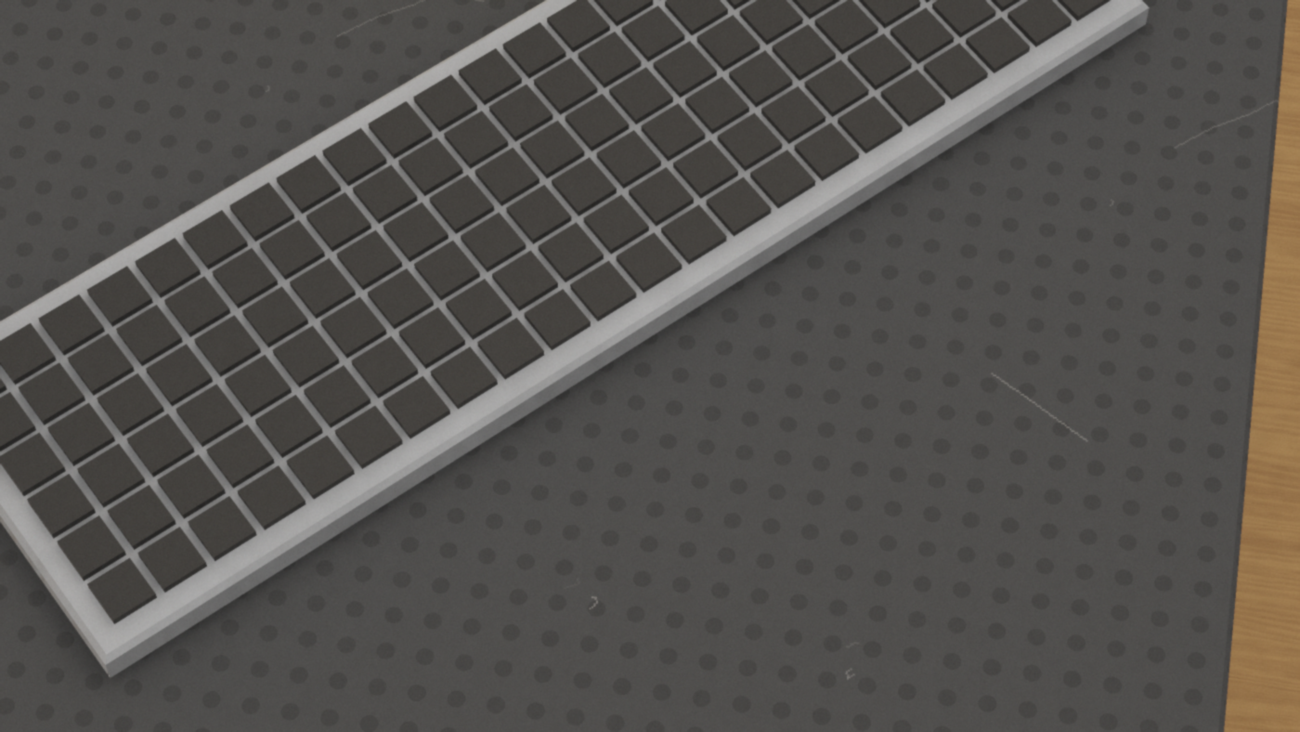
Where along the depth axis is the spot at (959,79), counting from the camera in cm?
113.9 cm

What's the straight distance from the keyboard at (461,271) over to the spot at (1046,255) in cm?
20.2 cm

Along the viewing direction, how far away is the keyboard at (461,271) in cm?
110.2 cm

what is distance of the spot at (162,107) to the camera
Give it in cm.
115.7 cm

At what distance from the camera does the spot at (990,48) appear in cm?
114.5 cm

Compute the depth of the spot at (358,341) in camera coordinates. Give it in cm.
108.9 cm

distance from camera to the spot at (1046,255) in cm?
112.3 cm

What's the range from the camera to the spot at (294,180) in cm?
112.1 cm

